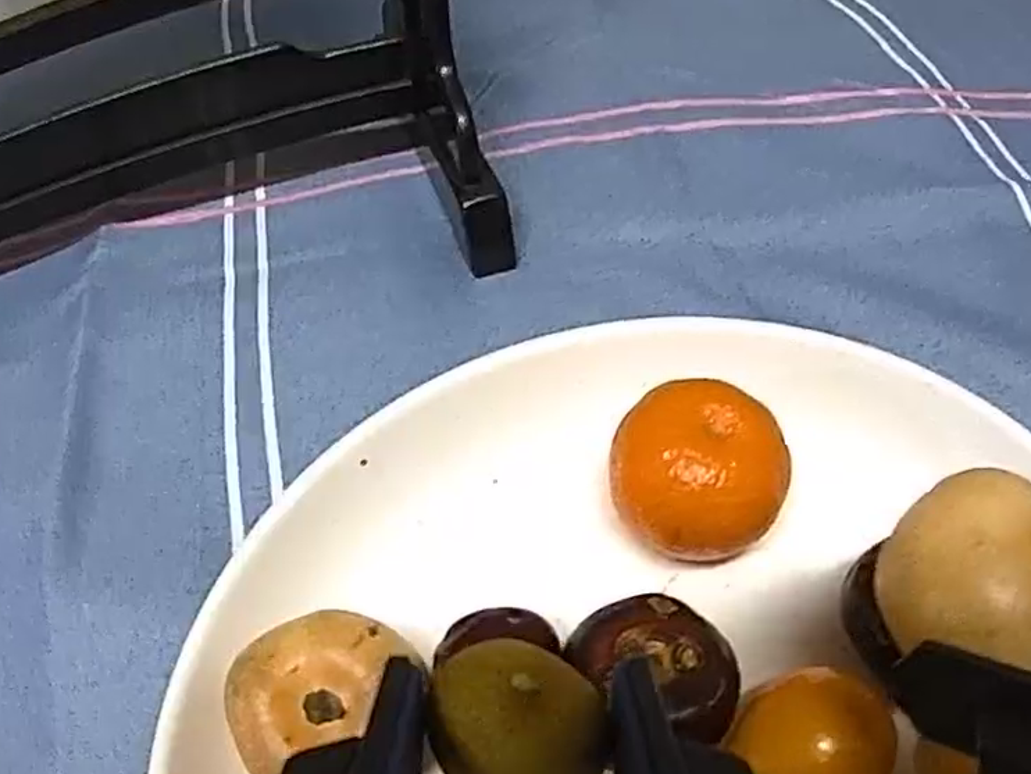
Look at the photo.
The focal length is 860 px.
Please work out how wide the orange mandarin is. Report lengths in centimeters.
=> 4.5 centimeters
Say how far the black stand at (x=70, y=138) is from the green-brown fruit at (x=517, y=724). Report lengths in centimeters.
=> 28.0 centimeters
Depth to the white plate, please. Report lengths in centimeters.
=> 22.1 centimeters
